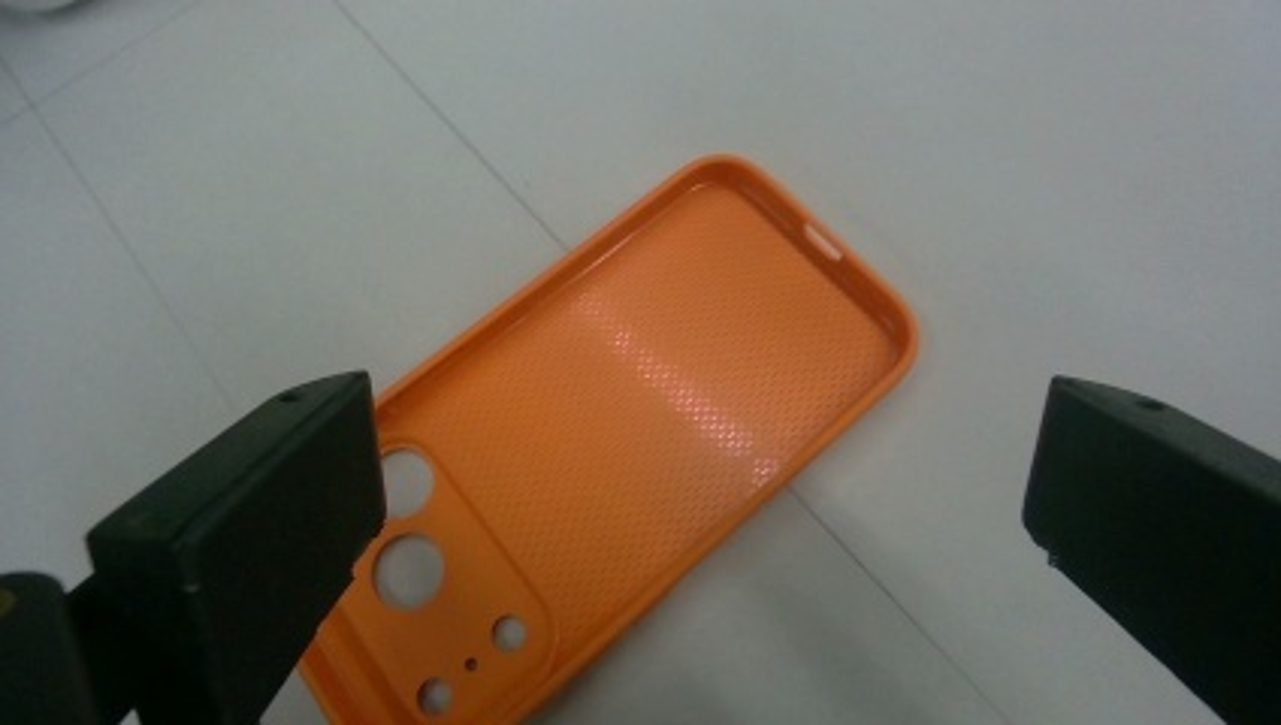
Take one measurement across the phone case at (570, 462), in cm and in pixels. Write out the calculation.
Physical size ≈ 7.6 cm
Edges: (457, 339), (678, 579)
Size in the image = √((678 − 457)² + (579 − 339)²) = 326 px
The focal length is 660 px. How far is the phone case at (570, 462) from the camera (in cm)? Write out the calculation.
Distance = focal length × physical size ÷ size in the image = 660 × 7.6 ÷ 326 = 15.4 cm
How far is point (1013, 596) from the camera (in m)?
0.14
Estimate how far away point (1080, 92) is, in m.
0.18
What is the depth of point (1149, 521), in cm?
7.4
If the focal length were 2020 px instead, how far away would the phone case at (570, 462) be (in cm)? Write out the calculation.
Distance = focal length × physical size ÷ size in the image = 2020 × 7.6 ÷ 326 = 47.1 cm
